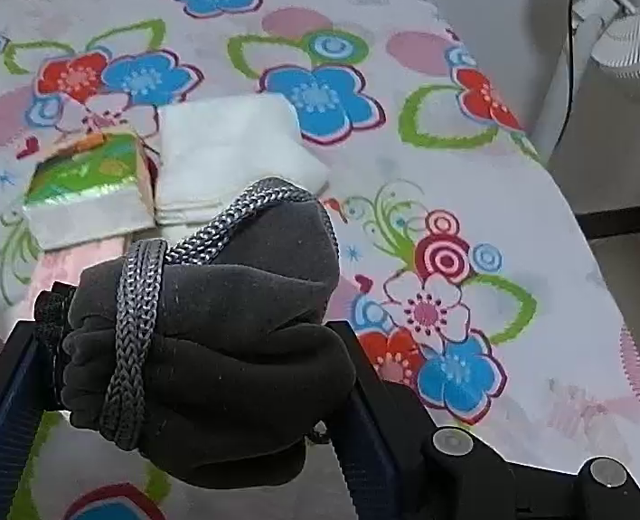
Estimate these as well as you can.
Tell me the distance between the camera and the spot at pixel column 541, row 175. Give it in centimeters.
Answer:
29.8 cm.
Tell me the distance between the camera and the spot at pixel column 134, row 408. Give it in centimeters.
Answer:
9.1 cm.
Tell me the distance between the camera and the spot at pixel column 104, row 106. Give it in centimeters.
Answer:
31.6 cm.
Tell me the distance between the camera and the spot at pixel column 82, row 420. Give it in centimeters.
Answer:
9.4 cm.
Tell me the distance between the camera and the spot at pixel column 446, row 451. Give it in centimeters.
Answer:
8.2 cm.
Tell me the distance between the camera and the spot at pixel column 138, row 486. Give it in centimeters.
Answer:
17.9 cm.
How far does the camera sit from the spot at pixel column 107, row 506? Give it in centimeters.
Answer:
17.3 cm.
